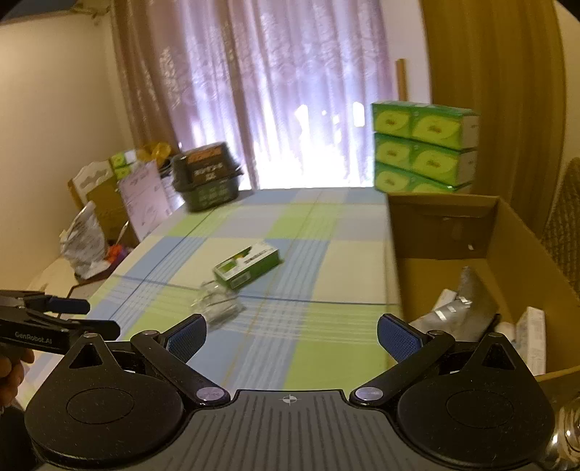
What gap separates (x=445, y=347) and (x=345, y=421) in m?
0.050

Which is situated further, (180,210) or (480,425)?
(180,210)

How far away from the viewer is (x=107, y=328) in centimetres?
20.5

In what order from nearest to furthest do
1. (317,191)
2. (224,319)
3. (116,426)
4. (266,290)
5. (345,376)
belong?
(116,426), (345,376), (224,319), (266,290), (317,191)

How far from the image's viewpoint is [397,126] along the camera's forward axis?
0.564 m

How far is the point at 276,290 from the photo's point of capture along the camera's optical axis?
454 mm

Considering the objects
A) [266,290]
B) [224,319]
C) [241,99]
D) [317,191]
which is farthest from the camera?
[241,99]

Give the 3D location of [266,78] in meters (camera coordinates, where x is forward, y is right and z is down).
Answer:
(1.341, -0.124, -0.994)

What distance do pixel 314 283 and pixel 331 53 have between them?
4.490 ft

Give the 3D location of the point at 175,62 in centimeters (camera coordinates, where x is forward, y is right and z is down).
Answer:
(133.8, -73.2, -122.0)

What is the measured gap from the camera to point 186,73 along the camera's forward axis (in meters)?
1.371

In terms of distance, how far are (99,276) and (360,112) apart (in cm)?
155.7

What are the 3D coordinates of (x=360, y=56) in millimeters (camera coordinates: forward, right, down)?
(1153, 386, -1047)

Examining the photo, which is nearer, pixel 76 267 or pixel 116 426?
pixel 116 426

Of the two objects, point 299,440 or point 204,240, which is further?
point 204,240

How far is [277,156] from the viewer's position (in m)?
1.611

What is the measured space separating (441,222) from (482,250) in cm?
11.2

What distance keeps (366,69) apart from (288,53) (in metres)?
0.445

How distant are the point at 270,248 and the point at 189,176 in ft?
1.196

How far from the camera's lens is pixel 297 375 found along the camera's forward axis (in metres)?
0.312

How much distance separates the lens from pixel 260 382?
30.9 centimetres

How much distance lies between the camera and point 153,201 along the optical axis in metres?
1.389

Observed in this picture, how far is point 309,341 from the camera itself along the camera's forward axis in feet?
1.164
